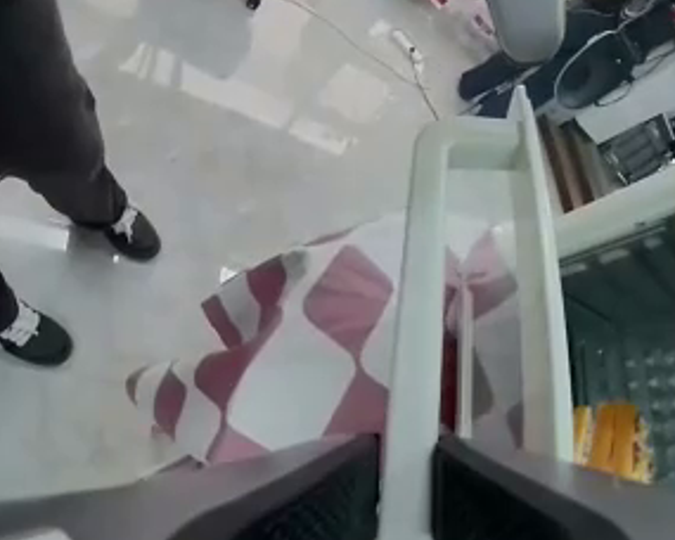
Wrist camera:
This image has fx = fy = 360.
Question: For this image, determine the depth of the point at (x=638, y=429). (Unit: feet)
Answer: Approximately 0.6 feet.

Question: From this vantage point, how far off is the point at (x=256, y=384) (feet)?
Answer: Approximately 0.8 feet.

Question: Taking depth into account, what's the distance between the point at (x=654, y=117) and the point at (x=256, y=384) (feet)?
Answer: Approximately 13.7 feet.

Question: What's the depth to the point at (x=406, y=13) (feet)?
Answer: Approximately 6.5 feet.

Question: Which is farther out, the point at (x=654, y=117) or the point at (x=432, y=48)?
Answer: The point at (x=654, y=117).

